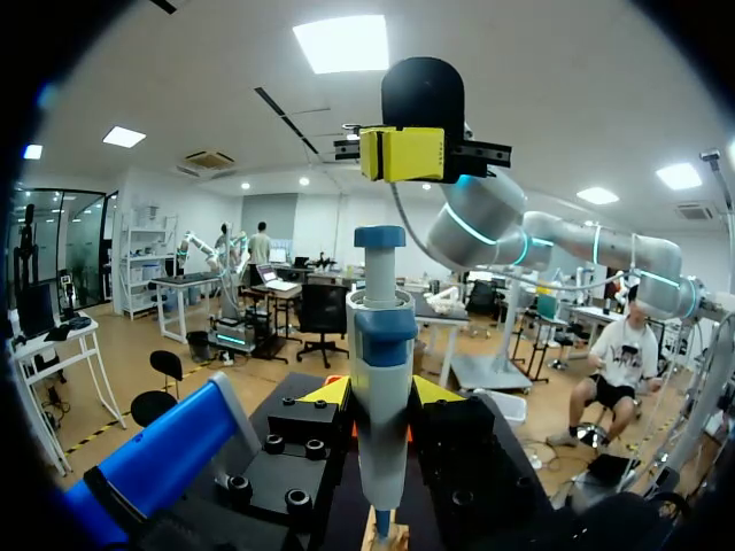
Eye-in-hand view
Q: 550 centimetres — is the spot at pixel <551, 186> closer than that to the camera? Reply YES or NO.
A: YES
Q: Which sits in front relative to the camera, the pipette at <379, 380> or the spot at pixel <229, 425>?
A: pipette at <379, 380>
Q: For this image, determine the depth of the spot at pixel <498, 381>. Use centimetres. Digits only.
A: 203.5
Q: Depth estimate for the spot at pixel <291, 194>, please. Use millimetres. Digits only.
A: 5319
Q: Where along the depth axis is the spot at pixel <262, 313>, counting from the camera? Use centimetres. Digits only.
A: 250.8
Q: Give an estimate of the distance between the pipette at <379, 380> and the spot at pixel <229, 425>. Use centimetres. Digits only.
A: 26.3
